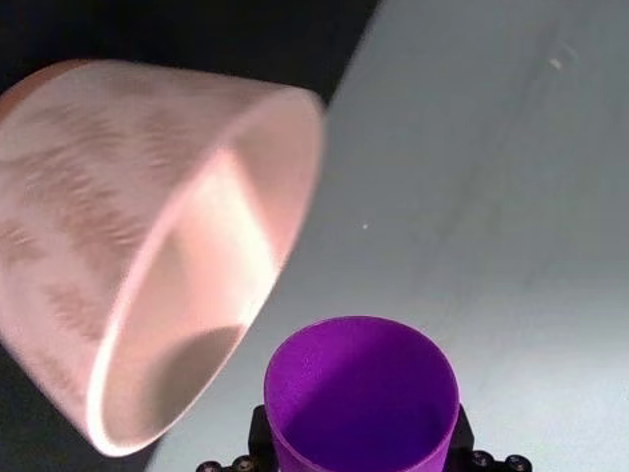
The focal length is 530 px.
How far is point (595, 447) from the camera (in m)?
0.681
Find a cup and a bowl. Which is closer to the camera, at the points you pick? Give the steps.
Cup: at (360, 423), depth ≈ 16.4 cm
Bowl: at (56, 203), depth ≈ 13.2 cm
Compare the depths: 13.2 < 16.4
Closer: bowl
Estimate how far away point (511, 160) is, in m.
0.726
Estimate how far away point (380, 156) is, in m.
0.756
